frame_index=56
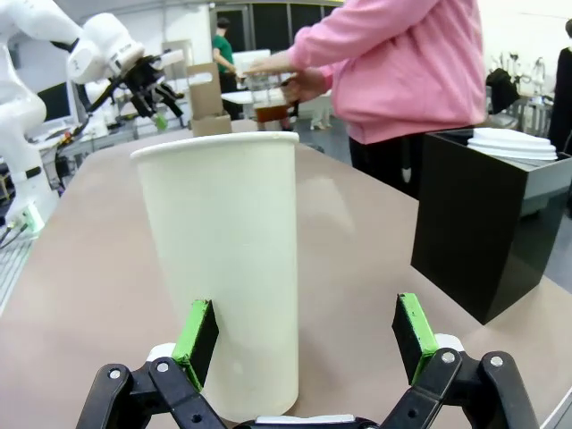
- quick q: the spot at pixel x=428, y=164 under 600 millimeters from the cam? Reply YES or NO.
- YES.
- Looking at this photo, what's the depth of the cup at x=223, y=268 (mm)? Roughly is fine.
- About 138 millimeters from the camera.
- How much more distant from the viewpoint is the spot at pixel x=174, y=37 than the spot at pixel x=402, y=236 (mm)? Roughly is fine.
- 5034 millimeters behind.
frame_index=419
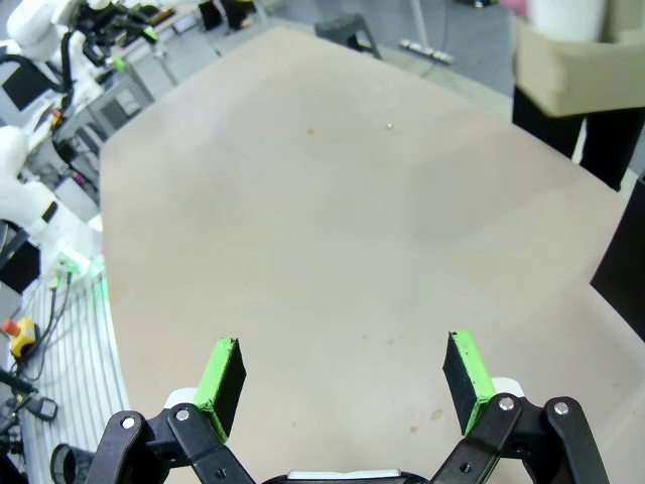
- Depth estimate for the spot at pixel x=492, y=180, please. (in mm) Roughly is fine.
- Its depth is about 387 millimeters.
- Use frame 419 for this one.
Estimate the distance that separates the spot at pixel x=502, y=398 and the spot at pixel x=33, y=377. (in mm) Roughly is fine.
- Just about 972 millimeters.
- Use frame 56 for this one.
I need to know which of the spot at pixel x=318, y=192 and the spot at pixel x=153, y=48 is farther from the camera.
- the spot at pixel x=153, y=48
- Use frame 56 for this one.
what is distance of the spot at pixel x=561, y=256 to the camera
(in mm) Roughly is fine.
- I'd estimate 1611 millimeters.
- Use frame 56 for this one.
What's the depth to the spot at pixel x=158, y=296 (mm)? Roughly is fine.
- Maybe 314 millimeters.
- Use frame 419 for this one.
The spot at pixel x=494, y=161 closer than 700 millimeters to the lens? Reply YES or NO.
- YES.
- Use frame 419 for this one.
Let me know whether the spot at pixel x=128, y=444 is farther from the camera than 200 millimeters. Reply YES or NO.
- NO.
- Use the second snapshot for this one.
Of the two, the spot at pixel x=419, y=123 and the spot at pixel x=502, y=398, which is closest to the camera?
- That's the spot at pixel x=502, y=398.
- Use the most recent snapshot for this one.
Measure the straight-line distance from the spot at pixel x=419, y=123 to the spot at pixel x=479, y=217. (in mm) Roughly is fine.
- Close to 185 millimeters.
